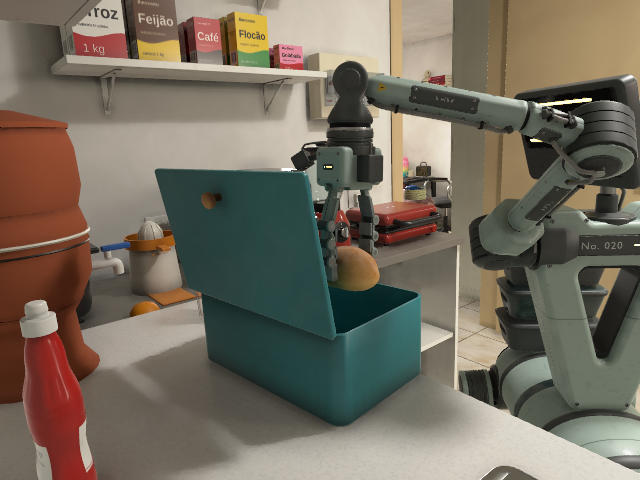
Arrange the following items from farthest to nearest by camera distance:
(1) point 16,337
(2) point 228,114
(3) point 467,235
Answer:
(3) point 467,235
(2) point 228,114
(1) point 16,337

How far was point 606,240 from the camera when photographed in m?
0.877

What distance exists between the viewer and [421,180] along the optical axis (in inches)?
232.87

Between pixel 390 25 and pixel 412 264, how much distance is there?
1054 millimetres

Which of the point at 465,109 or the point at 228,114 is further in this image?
the point at 228,114

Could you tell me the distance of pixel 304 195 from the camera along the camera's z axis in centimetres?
48.9

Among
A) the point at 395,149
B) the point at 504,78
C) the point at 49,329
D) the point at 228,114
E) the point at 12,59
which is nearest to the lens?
the point at 49,329

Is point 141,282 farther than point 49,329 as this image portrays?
Yes

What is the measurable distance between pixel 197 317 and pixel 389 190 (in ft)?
4.554

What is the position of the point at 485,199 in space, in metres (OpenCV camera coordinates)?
(1.042, -0.255, 2.916)

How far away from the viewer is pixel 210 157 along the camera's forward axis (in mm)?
1600

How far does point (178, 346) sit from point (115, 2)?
3.075 ft

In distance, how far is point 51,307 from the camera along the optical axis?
70.6cm

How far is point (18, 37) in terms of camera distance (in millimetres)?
1216

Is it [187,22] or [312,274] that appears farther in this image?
[187,22]

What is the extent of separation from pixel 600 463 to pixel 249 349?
0.465m

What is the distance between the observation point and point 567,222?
0.879 meters

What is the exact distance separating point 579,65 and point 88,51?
2.255m

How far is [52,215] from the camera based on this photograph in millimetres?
687

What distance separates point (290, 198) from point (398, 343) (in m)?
0.285

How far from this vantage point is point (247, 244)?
1.958ft

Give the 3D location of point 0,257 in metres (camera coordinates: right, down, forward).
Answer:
(-0.442, 0.024, 0.641)

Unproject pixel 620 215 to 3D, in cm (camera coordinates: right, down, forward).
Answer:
(57.7, -4.7, 88.9)
